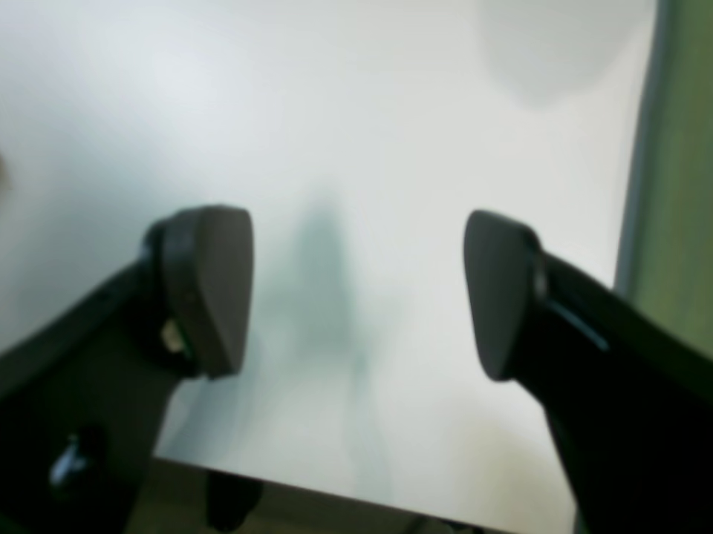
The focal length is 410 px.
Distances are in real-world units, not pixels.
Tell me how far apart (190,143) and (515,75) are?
0.565ft

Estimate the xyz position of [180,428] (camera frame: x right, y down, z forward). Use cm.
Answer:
(-9.4, 8.6, 21.7)

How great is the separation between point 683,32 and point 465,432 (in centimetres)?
22.1

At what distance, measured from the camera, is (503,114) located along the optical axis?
20.3cm

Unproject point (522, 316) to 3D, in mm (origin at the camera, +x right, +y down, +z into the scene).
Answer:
(31, 9, 75)

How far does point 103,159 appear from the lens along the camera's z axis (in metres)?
0.225

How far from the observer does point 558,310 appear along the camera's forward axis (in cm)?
6.9

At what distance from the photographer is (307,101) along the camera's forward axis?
0.213 meters

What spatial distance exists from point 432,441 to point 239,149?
0.181 meters

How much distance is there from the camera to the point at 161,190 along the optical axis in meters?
0.221

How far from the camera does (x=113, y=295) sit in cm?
7.2

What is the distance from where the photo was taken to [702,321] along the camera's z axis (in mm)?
189

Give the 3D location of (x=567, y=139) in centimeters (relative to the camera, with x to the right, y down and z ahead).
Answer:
(10.3, -6.3, 19.9)

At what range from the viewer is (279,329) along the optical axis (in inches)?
8.36

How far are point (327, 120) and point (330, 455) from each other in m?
0.173

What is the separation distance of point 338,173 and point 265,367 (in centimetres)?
10.8

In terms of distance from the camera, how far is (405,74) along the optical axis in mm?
208

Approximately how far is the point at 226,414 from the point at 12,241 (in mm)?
157
